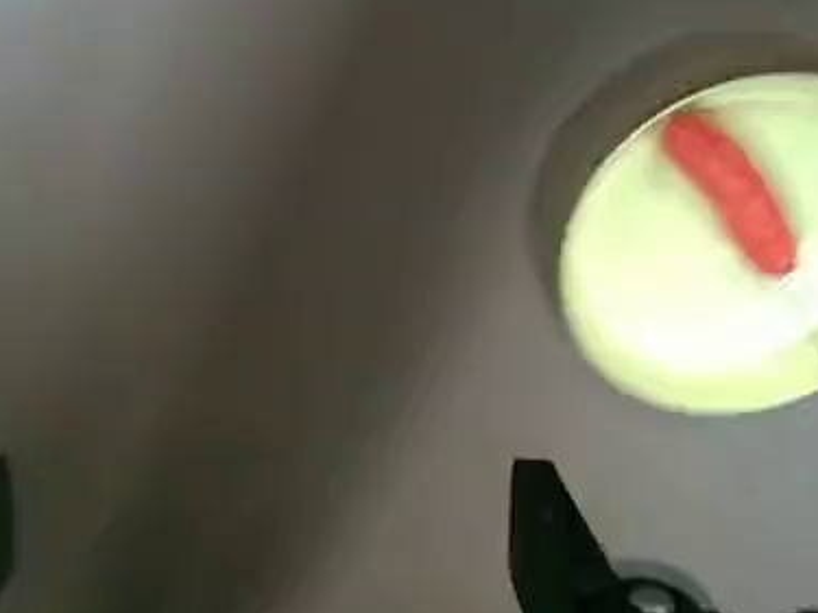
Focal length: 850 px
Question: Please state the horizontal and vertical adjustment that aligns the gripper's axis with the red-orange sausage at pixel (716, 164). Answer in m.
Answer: right 0.194; up 0.035

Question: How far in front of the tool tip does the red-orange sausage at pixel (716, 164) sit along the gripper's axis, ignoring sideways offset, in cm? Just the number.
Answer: 24.9

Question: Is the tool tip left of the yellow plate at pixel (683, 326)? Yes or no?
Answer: Yes.

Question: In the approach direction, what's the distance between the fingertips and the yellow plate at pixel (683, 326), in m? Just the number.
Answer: 0.294

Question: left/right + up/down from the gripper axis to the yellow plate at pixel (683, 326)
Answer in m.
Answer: right 0.203; down 0.055

